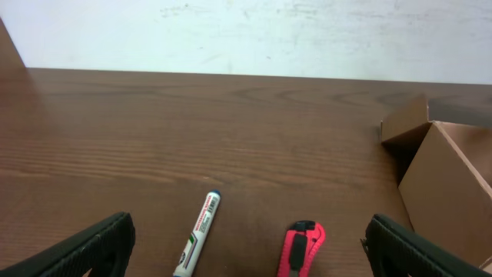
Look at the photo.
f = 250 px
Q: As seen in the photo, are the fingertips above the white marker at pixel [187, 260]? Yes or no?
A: Yes.
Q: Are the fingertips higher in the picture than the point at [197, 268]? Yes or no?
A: Yes.
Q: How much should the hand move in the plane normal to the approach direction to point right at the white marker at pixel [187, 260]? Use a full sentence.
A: In the gripper frame, pointing the fingers straight at the white marker at pixel [187, 260] calls for a shift of 5.3 cm left and 12.1 cm down.
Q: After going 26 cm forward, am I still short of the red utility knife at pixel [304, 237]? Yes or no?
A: No.
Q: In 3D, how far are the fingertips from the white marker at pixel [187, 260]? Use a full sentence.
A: Right now, the white marker at pixel [187, 260] is 15.4 cm from the gripper tips.
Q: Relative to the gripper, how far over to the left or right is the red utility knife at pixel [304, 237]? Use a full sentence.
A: Measured sideways from the fingers, the position of the red utility knife at pixel [304, 237] is 5.6 cm right.
